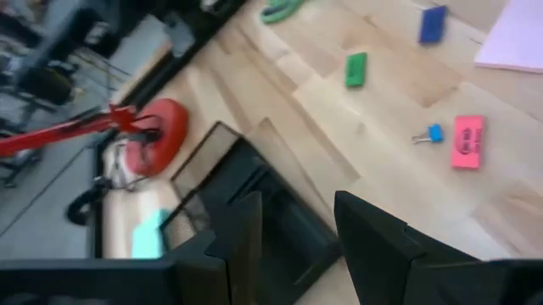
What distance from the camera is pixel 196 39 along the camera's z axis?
536 mm

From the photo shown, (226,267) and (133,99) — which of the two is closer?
(226,267)

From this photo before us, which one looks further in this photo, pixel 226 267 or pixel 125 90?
pixel 125 90

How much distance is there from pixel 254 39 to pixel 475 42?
0.316m

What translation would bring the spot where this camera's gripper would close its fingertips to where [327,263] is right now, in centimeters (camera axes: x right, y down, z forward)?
(3.7, 7.8, 13.5)

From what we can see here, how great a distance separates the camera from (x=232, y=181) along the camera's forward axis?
0.357 meters

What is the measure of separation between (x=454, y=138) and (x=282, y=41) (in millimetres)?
284

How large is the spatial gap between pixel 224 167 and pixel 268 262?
149 millimetres

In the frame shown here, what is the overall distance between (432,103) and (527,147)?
0.261ft

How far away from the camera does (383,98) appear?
288 millimetres

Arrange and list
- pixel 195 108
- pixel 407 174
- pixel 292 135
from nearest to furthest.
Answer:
pixel 407 174, pixel 292 135, pixel 195 108

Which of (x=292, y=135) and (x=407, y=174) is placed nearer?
(x=407, y=174)

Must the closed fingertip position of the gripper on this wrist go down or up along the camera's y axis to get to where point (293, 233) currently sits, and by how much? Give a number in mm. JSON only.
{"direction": "down", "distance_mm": 59}

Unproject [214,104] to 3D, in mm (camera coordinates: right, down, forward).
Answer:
(-98, -83, 452)

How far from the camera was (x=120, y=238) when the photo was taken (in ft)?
1.455

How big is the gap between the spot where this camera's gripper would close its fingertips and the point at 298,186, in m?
0.194

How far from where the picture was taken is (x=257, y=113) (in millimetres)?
386

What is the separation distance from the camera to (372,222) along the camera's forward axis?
0.076 metres

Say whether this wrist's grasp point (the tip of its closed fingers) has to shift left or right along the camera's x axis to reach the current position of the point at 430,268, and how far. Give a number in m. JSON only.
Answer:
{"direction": "right", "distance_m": 0.019}

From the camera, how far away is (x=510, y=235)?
0.625ft

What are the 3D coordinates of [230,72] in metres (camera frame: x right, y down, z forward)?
(-0.074, -0.140, 0.464)

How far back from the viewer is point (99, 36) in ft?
1.203

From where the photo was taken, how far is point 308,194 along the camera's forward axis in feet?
0.956

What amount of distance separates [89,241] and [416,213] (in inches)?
19.97

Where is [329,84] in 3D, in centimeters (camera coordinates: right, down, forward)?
(6.8, -8.7, 33.6)

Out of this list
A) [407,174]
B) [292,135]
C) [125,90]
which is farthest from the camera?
[125,90]

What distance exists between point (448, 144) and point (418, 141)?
24 millimetres
